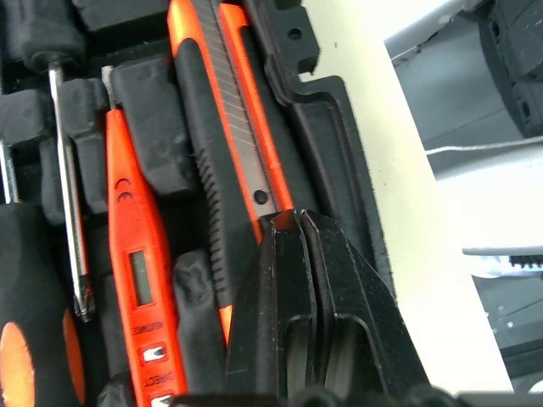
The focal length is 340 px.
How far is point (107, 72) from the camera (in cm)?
12.0
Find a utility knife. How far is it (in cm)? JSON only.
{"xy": [230, 127], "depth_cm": 10.9}
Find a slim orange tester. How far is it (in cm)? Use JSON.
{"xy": [137, 255], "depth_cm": 10.6}
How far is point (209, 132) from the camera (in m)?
0.107
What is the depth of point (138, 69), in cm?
11.7
